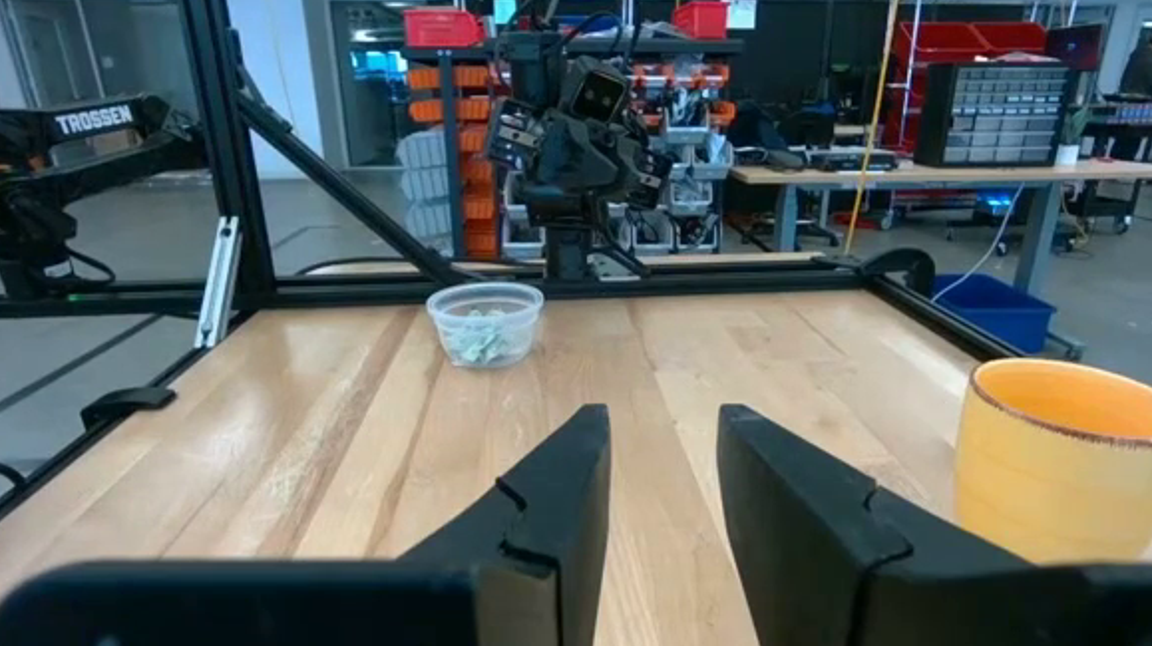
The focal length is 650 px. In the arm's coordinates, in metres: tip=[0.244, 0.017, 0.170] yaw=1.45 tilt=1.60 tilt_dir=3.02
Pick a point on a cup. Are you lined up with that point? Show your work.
Cup: at (1075, 436)
Where the gripper would land if lowered vertically: below the image
Offset right in the image ≈ 0.186 m
Offset up in the image ≈ 0.139 m
Image right, in the arm's axes = (cos(yaw), sin(yaw)) = (cos(1.45), sin(1.45)) = (0.121, 0.993)
Image up, in the arm's axes = (-sin(yaw), cos(yaw)) = (-0.993, 0.121)
Move = offset right · image right + offset up · image up = 0.186 · (0.121, 0.993) + 0.139 · (-0.993, 0.121) = (-0.116, 0.202) m
New position = tip + move = (0.244, 0.017) + (-0.116, 0.202) = (0.128, 0.219) m
Length of the move = √((-0.116)² + 0.202²) = 0.233 m
Lined up (within 0.02 m)? 0.233 ≥ 0.02, so no
